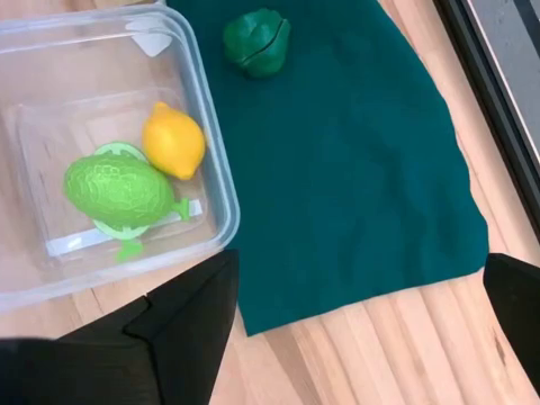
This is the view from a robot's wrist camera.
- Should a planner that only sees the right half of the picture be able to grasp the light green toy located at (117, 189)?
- No
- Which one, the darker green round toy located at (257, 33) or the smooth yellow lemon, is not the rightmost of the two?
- The smooth yellow lemon
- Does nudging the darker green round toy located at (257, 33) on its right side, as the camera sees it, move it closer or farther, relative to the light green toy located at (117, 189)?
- Closer
